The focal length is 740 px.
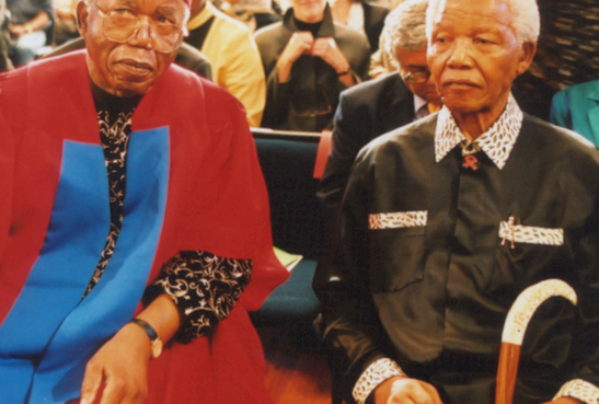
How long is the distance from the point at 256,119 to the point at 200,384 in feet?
2.76

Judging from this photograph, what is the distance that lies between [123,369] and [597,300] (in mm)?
1094

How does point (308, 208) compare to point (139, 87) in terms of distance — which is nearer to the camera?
point (139, 87)

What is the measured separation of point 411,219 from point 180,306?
592mm

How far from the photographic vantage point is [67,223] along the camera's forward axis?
5.59 feet

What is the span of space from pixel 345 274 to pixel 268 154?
45 cm

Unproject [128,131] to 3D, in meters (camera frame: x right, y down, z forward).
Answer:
(-0.41, -0.17, 1.76)

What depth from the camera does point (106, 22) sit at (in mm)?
1662

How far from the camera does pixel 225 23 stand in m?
2.48

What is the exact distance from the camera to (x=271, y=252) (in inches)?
75.9

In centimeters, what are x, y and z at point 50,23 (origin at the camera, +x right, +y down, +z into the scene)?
(-76, -55, 221)

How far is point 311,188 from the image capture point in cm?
215

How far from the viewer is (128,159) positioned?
1.75 meters

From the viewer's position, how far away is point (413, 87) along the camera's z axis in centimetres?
196

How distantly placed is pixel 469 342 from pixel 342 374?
0.33m

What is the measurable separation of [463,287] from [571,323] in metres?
0.26

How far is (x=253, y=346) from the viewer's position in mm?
1923

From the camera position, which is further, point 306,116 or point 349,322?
point 306,116

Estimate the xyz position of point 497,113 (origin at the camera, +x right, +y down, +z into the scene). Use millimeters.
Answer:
(471, -212, 1777)

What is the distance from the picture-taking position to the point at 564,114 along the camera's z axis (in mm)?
1964

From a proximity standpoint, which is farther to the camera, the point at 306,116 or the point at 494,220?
the point at 306,116
